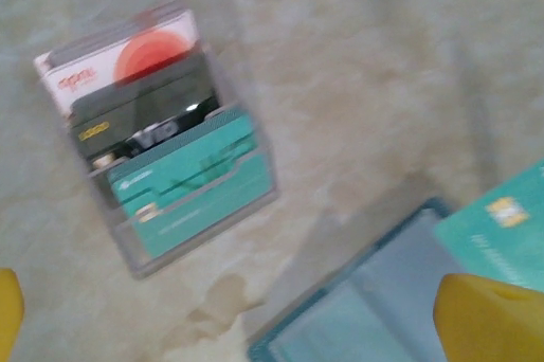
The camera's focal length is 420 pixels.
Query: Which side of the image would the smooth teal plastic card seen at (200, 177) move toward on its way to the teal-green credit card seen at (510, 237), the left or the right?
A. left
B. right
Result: B. right
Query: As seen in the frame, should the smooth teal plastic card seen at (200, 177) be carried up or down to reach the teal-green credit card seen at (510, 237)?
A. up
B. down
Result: B. down
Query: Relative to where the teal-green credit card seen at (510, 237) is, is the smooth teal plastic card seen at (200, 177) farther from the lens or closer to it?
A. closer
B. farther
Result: B. farther
